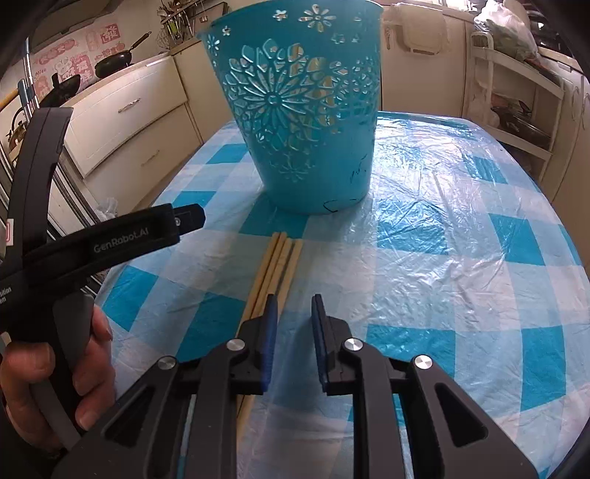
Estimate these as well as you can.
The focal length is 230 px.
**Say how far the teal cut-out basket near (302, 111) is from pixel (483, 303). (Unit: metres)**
0.161 m

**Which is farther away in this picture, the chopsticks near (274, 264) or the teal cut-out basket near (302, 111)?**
the chopsticks

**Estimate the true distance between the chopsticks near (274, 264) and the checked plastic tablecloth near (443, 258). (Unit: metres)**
0.118 m

